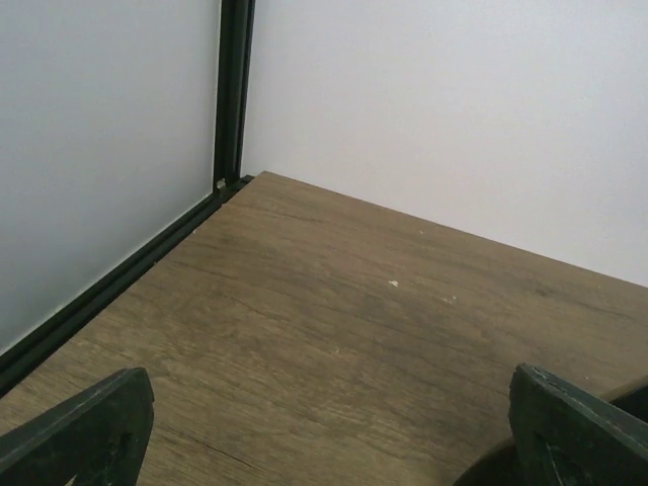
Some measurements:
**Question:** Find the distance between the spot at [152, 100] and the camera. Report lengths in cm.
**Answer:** Around 38.4 centimeters.

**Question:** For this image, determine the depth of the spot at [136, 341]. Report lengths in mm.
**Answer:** That's 286 millimeters.

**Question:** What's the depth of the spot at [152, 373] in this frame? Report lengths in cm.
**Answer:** Roughly 26.7 centimeters from the viewpoint.

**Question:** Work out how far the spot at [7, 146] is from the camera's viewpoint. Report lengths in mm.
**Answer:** 258 millimeters or so.

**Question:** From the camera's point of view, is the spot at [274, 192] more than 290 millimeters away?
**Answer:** Yes.

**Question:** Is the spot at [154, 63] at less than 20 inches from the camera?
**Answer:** Yes.

